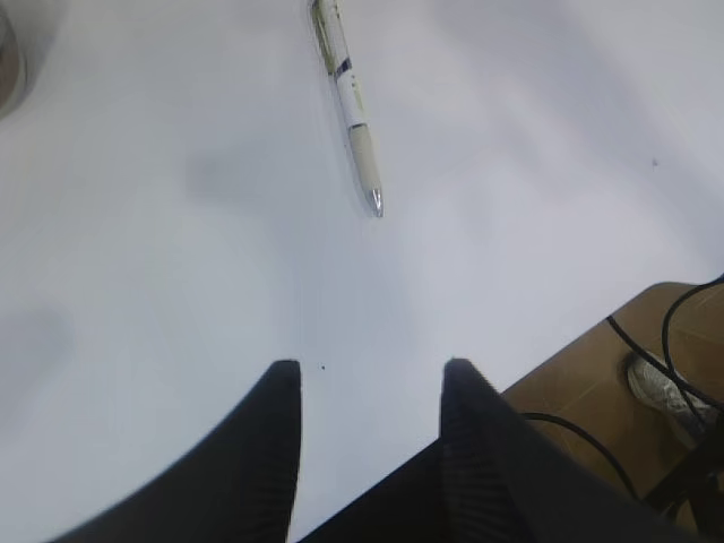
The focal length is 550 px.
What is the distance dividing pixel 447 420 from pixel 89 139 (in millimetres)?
250

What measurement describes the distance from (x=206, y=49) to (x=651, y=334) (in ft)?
4.41

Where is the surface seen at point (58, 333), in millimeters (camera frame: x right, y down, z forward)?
(-145, 38, 268)

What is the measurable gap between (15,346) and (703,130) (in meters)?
0.47

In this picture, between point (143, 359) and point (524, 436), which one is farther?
point (143, 359)

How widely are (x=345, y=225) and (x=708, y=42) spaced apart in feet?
1.14

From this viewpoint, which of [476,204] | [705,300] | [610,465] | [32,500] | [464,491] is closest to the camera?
[464,491]

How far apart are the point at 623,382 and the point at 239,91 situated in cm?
126.3

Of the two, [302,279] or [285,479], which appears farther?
[302,279]

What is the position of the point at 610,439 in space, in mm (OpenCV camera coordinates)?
(562, 423, 1273)

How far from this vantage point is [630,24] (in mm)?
422

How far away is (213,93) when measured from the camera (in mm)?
309

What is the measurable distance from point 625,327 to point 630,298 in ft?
3.49

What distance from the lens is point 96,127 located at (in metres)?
0.29

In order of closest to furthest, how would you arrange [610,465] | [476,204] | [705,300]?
[476,204] → [610,465] → [705,300]

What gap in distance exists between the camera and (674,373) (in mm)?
1306

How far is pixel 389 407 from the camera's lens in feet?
1.03

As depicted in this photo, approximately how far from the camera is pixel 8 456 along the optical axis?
0.26 meters

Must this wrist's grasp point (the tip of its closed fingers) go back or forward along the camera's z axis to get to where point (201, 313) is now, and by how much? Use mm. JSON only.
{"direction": "forward", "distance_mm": 170}

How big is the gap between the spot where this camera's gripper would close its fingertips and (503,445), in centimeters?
4.2

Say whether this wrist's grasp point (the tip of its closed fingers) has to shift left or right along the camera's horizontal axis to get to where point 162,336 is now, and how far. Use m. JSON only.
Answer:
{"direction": "left", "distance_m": 0.103}

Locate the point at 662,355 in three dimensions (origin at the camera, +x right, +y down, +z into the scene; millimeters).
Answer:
(723, 248, 1354)

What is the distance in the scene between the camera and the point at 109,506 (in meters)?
0.27

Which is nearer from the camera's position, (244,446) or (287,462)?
(244,446)

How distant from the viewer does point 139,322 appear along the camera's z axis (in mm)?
280

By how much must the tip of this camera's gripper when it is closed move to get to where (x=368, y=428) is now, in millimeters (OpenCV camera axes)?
(1, 65, 188)

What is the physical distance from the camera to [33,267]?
269mm
